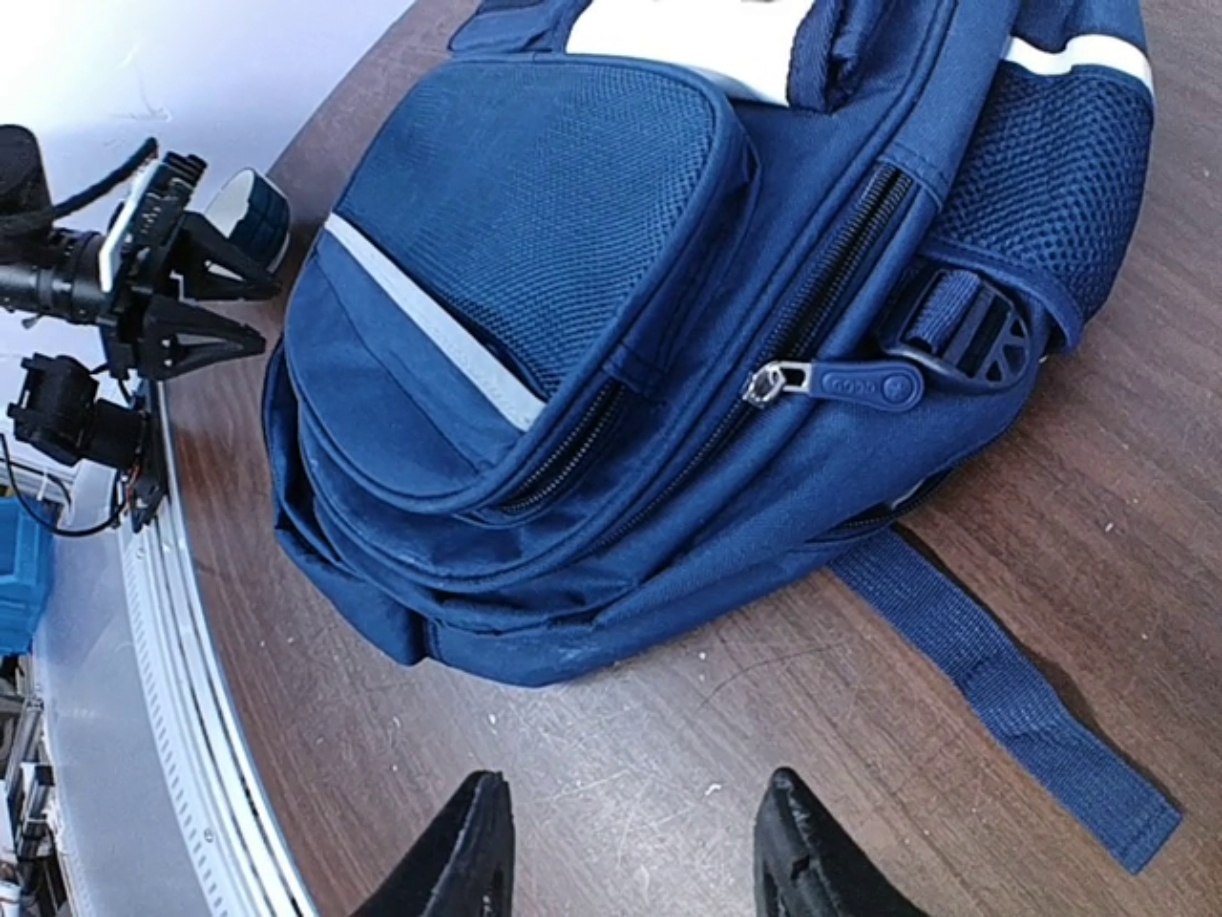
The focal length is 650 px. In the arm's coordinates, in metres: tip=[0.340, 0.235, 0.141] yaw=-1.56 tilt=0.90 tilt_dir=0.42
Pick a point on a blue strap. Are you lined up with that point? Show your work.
Blue strap: at (1110, 797)
Where the gripper would land if lowered straight down: (804, 743)
Gap right in the image ≈ 0.103 m
Gap up in the image ≈ -0.031 m
Image right, in the arm's axes = (cos(yaw), sin(yaw)) = (cos(-1.56), sin(-1.56)) = (0.011, -1.000)
Image up, in the arm's axes = (-sin(yaw), cos(yaw)) = (1.000, 0.011)
Move = gap right · image right + gap up · image up = 0.103 · (0.011, -1.000) + (-0.031) · (1.000, 0.011) = (-0.030, -0.103) m
Goal = tip + move = (0.340, 0.235) + (-0.030, -0.103) = (0.310, 0.132) m
Distance to move = √((-0.030)² + (-0.103)²) = 0.107 m
Lined up (within 0.02 m)? 0.107 ≥ 0.02, so no
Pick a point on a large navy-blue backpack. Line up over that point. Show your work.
Large navy-blue backpack: at (673, 291)
Where the gripper would land if lowered straight down: (804, 743)
Gap right in the image ≈ 0.002 m
Gap up in the image ≈ 0.108 m
Image right, in the arm's axes = (cos(yaw), sin(yaw)) = (cos(-1.56), sin(-1.56)) = (0.011, -1.000)
Image up, in the arm's axes = (-sin(yaw), cos(yaw)) = (1.000, 0.011)
Move = gap right · image right + gap up · image up = 0.002 · (0.011, -1.000) + 0.108 · (1.000, 0.011) = (0.108, -0.001) m
Goal = tip + move = (0.340, 0.235) + (0.108, -0.001) = (0.448, 0.234) m
Distance to move = √(0.108² + (-0.001)²) = 0.108 m
Lined up to begin with (within 0.02 m)? 0.108 ≥ 0.02, so no
